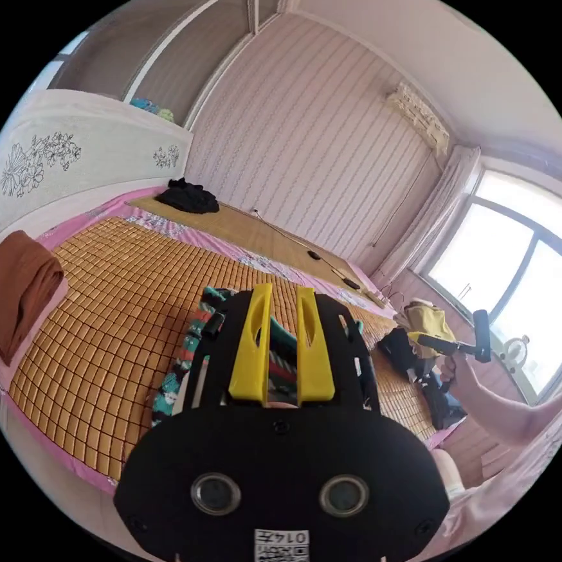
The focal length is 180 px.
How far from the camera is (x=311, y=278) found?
42.46 inches

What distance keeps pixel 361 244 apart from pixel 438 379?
5.778 ft

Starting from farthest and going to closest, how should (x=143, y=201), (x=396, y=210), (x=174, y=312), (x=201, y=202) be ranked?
(x=396, y=210)
(x=201, y=202)
(x=143, y=201)
(x=174, y=312)

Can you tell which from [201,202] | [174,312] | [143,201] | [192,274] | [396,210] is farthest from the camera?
[396,210]

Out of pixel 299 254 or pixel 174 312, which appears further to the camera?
pixel 299 254

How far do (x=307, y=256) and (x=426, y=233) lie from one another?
153.6 cm

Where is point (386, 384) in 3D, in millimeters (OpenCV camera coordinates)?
(400, 397, 550)

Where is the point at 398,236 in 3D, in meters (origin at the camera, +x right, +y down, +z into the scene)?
(1.516, -0.580, 2.006)

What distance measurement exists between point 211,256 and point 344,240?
1.676 metres

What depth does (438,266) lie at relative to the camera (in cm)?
169.5

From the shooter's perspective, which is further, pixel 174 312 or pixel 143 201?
pixel 143 201

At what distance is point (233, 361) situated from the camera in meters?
0.071

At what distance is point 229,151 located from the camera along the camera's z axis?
54.96 inches

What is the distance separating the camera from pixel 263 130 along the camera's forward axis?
4.337 ft

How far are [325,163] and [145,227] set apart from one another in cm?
163.2

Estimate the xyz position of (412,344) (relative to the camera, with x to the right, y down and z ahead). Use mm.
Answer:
(556, 270, 613)

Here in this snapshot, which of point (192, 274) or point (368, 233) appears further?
point (368, 233)

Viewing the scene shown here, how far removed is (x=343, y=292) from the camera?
3.711ft

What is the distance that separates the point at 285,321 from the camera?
24.30 inches

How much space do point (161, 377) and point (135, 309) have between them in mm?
195

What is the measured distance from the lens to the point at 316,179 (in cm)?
161.0

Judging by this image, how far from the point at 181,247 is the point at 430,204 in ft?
8.243

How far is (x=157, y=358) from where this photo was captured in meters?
0.303
